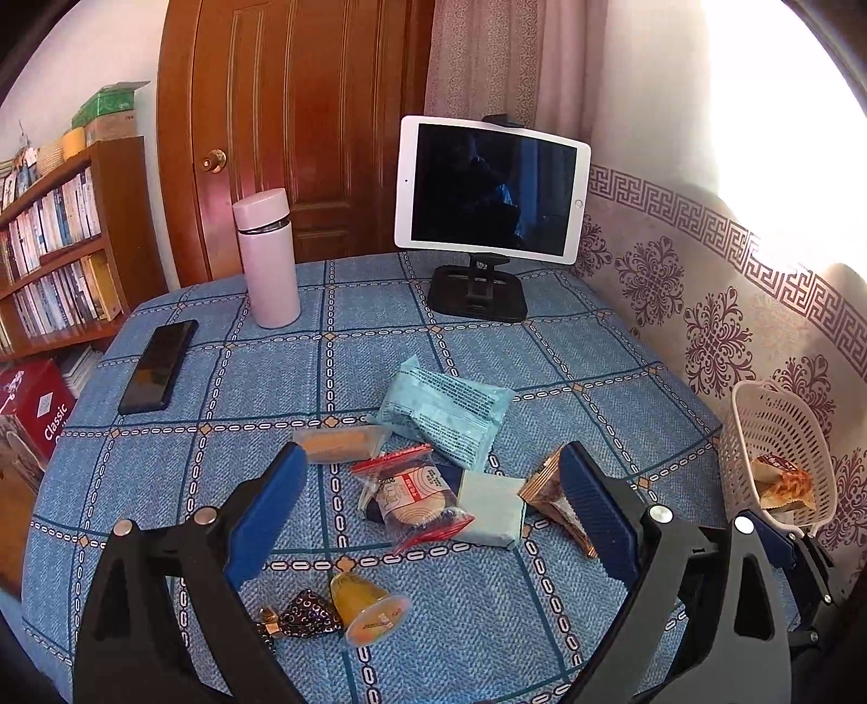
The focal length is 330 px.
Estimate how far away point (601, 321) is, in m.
0.45
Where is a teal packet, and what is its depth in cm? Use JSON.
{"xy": [447, 411], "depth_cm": 26.6}
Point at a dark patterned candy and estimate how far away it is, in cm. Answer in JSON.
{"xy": [308, 617], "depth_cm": 13.4}
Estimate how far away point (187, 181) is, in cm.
68.2
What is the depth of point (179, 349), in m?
0.33
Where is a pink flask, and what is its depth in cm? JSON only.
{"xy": [263, 223], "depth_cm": 30.3}
